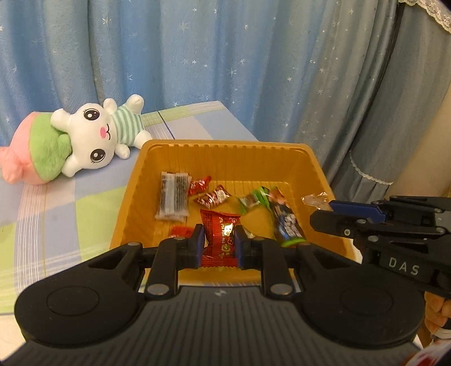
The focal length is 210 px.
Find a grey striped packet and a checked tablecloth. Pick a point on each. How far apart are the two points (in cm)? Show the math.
Grey striped packet: pixel (172, 200), depth ≈ 29.4 cm
Checked tablecloth: pixel (56, 214), depth ≈ 27.8 cm
Gap across the image ≈ 21.6 cm
Depth gap = 29.4 − 27.8 = 1.6 cm
Distance = √(gap across the image² + depth gap²) = √(21.6² + 1.6²) = 21.7 cm
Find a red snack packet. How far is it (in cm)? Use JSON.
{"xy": [221, 239], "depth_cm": 14.5}
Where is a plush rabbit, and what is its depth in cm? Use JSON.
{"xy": [96, 135], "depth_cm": 31.4}
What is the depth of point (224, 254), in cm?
14.2
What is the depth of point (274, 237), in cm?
28.5
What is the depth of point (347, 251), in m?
0.203
